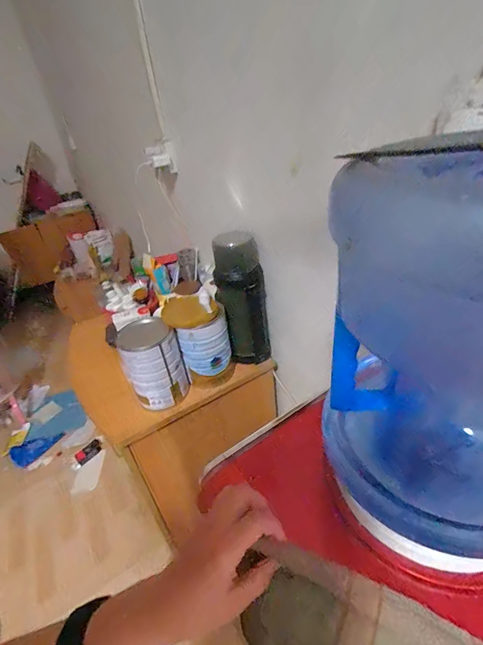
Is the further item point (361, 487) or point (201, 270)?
point (201, 270)

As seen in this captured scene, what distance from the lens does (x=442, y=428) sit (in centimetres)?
26.9

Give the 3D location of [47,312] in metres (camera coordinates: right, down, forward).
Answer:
(-1.294, -0.070, 2.228)

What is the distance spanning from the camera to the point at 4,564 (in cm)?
149.5

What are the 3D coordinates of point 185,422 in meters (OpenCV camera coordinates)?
(-0.136, 0.245, 0.819)

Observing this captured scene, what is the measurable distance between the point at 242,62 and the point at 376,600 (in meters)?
1.10

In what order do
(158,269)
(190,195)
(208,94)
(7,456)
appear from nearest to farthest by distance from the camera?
(208,94)
(158,269)
(190,195)
(7,456)

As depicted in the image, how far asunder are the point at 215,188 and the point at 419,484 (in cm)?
130.8

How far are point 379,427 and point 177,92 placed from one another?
93.9 cm

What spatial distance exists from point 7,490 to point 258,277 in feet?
5.69

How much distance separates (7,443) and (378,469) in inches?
84.66

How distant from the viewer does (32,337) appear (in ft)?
7.35

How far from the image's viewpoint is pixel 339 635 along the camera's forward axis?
0.25 meters

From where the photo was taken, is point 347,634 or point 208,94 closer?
point 347,634

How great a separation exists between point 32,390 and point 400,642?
7.394ft

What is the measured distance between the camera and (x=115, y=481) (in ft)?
5.38

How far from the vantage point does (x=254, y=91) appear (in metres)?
0.97

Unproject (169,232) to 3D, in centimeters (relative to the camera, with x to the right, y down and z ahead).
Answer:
(-33.6, -42.1, 156.3)

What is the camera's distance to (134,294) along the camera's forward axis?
1125 mm

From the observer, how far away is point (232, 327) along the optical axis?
2.594ft

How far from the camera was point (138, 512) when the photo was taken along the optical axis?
1603 millimetres

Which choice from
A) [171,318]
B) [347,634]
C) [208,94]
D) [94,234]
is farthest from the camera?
[94,234]

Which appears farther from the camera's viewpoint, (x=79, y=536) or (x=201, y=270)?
(x=79, y=536)
